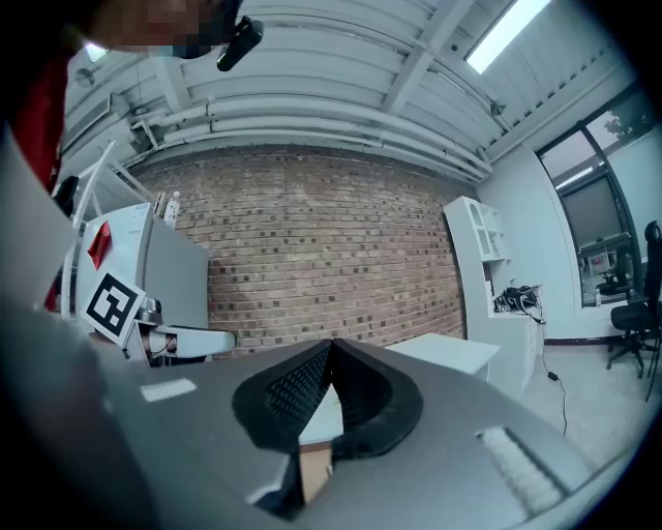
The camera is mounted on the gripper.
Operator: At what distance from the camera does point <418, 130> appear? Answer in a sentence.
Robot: It's 107.2 centimeters away.
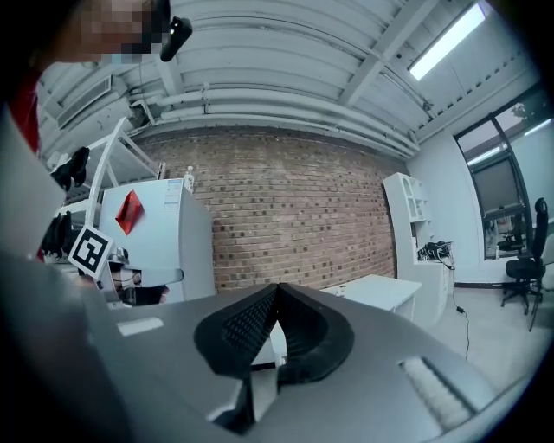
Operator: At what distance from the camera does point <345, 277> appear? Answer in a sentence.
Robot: It's 116.6 centimeters away.
